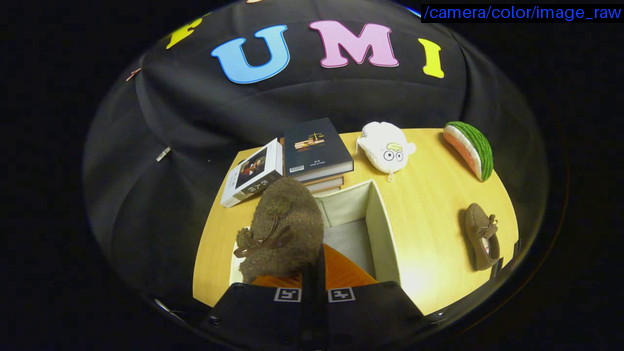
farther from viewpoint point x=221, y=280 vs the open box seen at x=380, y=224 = point x=221, y=280
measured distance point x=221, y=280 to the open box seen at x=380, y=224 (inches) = 18.4
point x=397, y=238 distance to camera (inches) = 12.8
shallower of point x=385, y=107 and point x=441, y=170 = point x=441, y=170
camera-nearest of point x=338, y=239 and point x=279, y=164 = point x=338, y=239
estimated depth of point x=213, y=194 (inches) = 30.1
